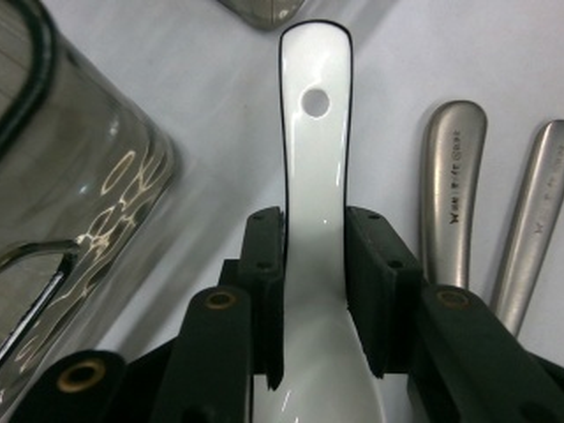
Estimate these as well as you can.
range the surface at (x=550, y=106) to the surface at (x=411, y=53): 0.049 m
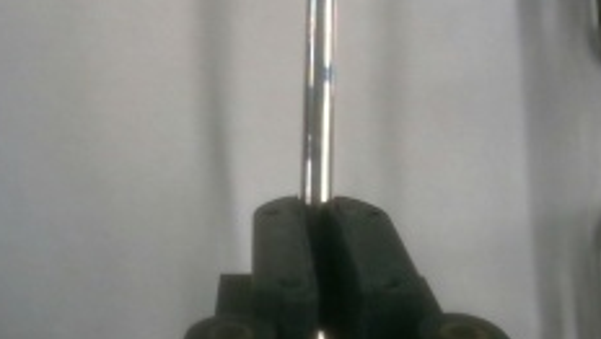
range the surface at (x=566, y=60) to the surface at (x=584, y=45): 0.007 m
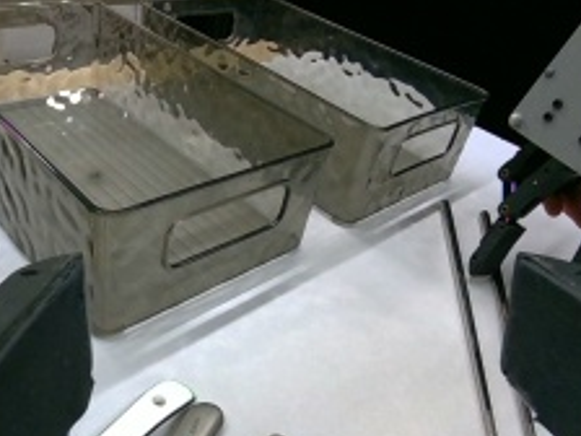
range the surface at (x=343, y=94) to the surface at (x=374, y=310): 0.277 m
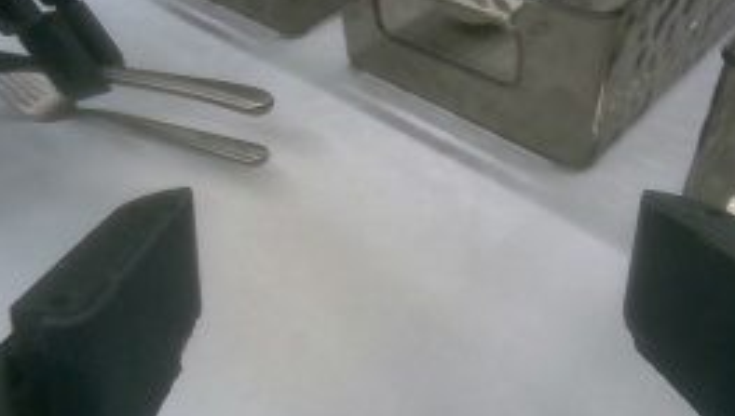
range the surface at (x=627, y=43) to the metal fork at (x=129, y=121): 0.245 m
